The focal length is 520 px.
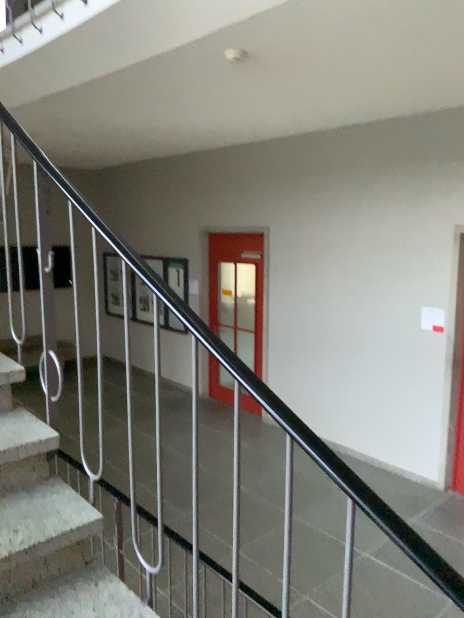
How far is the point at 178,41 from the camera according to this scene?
110 inches

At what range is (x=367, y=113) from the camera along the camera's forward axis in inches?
181

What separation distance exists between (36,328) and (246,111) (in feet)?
10.2

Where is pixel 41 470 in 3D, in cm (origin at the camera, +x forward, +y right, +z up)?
(179, -66, -58)

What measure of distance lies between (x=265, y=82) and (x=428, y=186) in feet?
6.45

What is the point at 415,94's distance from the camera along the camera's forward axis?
3.86m

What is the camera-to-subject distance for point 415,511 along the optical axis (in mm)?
4703

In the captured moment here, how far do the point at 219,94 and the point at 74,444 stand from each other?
290cm

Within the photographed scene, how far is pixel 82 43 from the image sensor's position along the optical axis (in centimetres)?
315

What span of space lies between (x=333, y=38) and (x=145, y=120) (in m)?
2.36

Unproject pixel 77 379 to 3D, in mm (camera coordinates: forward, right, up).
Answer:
(1711, -509, -255)

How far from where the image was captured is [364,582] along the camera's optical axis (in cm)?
352

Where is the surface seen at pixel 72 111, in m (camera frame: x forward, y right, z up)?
(4.30, -1.32, 1.60)

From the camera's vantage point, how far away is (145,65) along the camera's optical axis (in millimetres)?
3166

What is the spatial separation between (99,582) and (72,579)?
79mm

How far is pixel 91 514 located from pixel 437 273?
391cm

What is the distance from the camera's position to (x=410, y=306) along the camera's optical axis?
4.85 m

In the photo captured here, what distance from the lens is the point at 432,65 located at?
3164 mm
